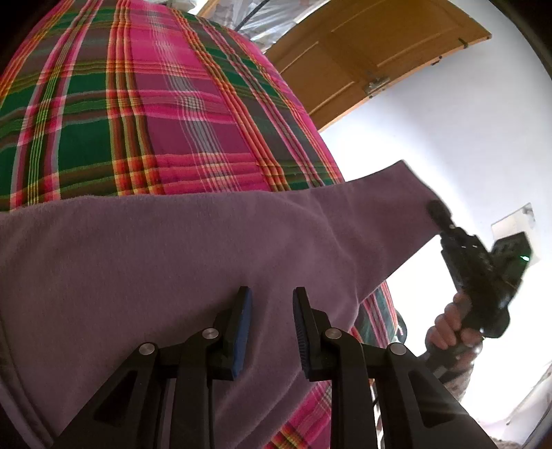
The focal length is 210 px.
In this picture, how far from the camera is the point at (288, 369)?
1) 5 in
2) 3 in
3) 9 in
1
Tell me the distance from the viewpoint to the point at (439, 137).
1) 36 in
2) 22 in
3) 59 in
1
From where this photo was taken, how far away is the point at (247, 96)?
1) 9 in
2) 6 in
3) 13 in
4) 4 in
1
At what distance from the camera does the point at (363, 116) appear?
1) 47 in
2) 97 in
1
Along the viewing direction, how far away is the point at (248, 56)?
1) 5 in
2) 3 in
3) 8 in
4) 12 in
4
